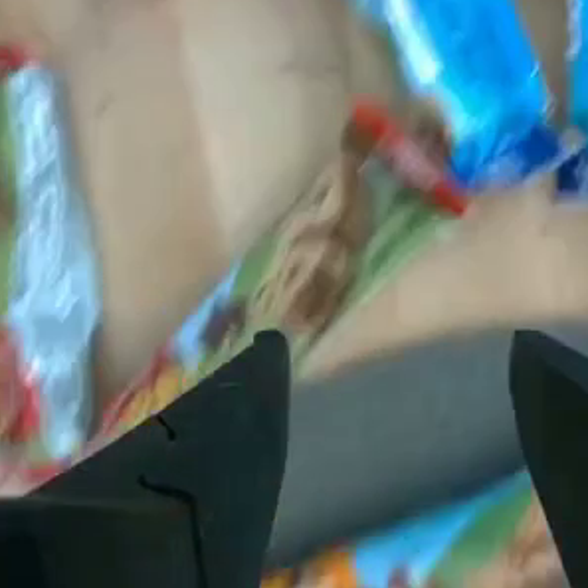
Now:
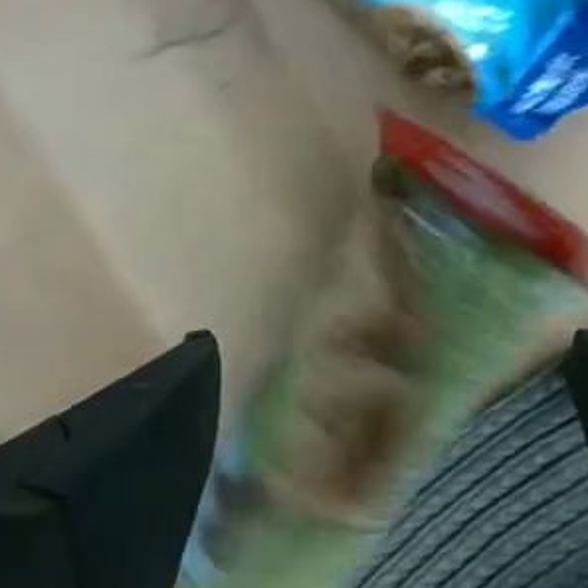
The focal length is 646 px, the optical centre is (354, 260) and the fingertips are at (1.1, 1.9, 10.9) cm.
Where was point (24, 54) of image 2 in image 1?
[211, 45]
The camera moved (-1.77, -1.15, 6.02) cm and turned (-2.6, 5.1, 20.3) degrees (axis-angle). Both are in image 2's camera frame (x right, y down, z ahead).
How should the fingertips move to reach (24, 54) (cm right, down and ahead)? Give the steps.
Match in image 1: (211, 45)
Lens distortion: small
With the camera's turn undone = (211, 45) rotated by (2.6, -5.1, -20.3) degrees = (73, 82)
Shift in x = 73 - 24 = 49 px
Pixels from centre = 73 - 354 = -281 px
Depth = (focal length * move right - pixels from centre * move ahead) / shift = (646 * (-1.77) - (-281) * 6.02) / 49 = (-1143.42 - (-1691.62)) / 49 = 548.2 / 49 = 11.2 cm
Right of the camera = (x - centre x) * depth / focal length = (24 - 354) * 11.2 / 646 = -5.7 cm
Down from the camera = (y - centre y) * depth / focal length = (54 - 260) * 11.2 / 646 = -3.6 cm
Offset = (right, down, depth) - fingertips = (-5.7, -3.6, 11.2) - (1.1, 1.9, 10.9) = (-6.8, -5.5, 0.3) cm
Is that point where the fingertips would close? no
